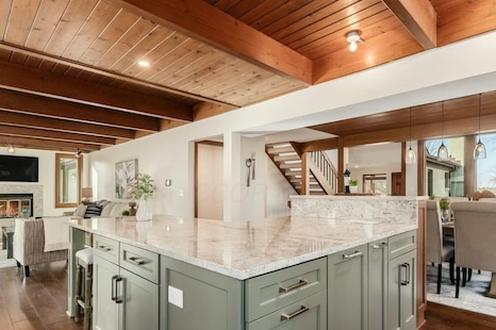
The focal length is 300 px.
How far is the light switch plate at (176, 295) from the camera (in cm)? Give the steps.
Edge pixels: (168, 286), (183, 308)
True size ≈ 12.8 cm
Size in pixels = √((183 − 168)² + (308 − 286)²) = 27 px
Distance = focal length × true size ÷ size in pixels = 300 × 12.8 ÷ 27 = 142.2 cm
